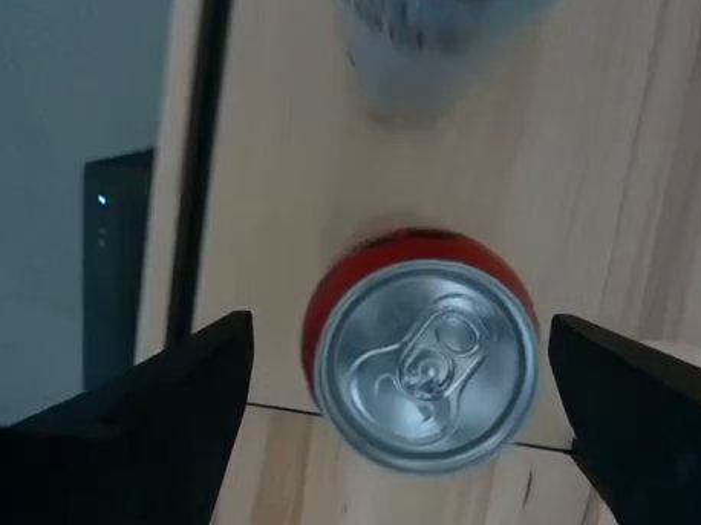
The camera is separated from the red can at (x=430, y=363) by 110 mm.
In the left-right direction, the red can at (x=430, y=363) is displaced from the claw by 3 mm right.
